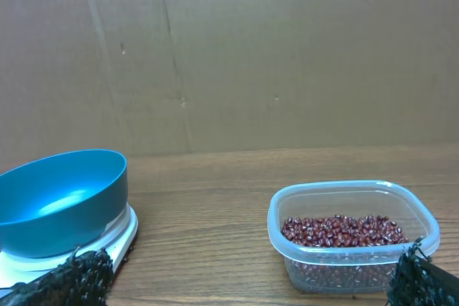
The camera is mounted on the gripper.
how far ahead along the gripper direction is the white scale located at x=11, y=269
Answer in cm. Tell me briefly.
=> 16.9 centimeters or so.
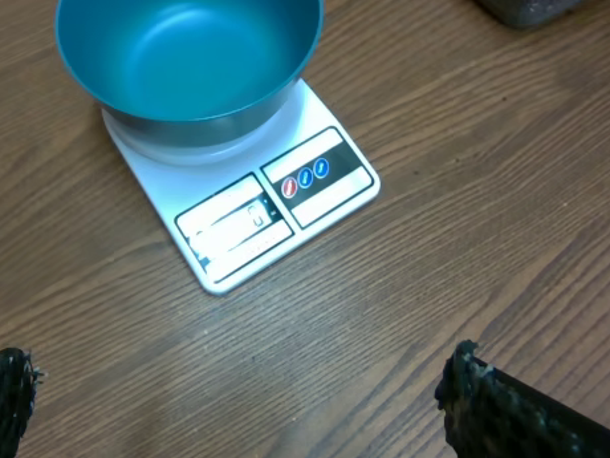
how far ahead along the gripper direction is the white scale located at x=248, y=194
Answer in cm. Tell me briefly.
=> 21.7 centimeters or so.
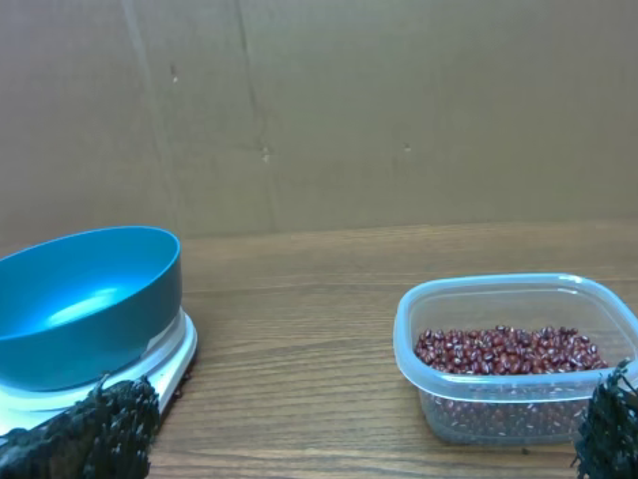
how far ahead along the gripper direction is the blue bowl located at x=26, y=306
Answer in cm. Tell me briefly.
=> 24.6 centimeters or so.
